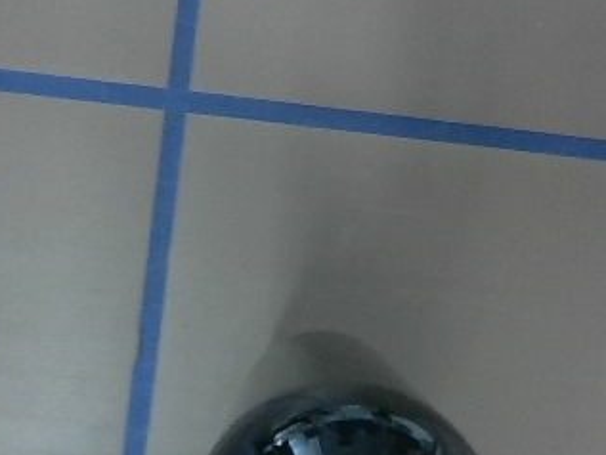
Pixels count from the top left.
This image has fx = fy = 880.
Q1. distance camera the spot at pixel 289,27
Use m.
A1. 0.403 m

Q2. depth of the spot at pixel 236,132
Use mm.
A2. 400 mm

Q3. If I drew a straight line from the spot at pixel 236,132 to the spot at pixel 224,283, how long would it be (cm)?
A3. 6.8 cm

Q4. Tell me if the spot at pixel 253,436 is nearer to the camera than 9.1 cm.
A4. no

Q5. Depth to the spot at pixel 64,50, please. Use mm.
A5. 395 mm

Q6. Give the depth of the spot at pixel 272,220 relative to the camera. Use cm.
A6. 40.0 cm

